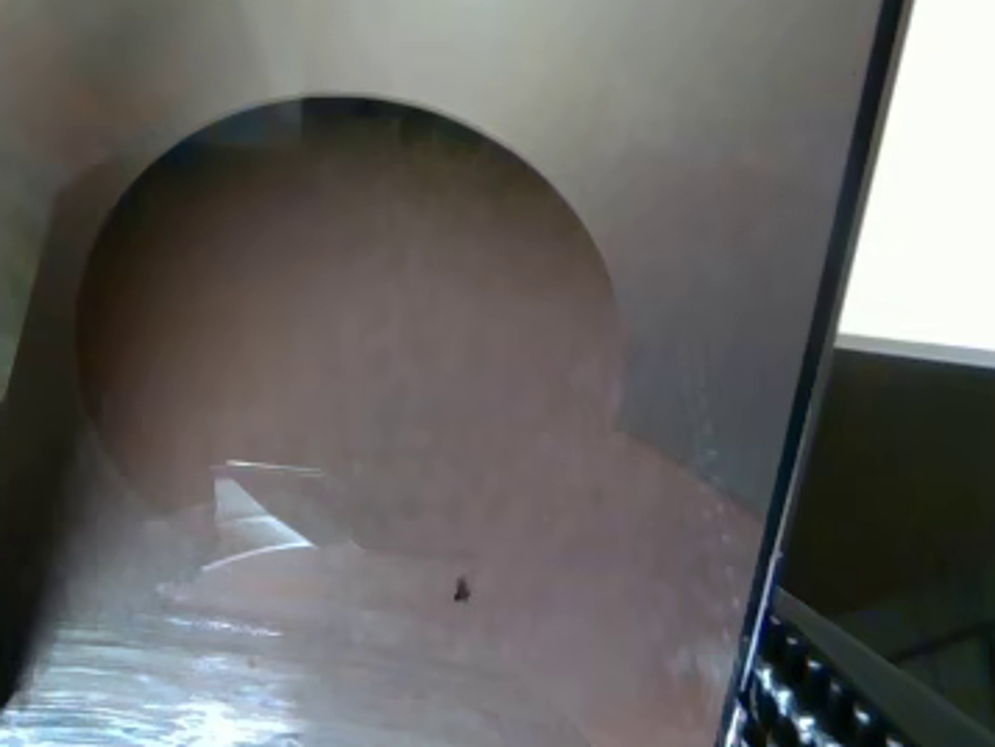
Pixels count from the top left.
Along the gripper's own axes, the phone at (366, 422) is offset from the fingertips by 0 cm to the right, 3 cm up and 0 cm back.
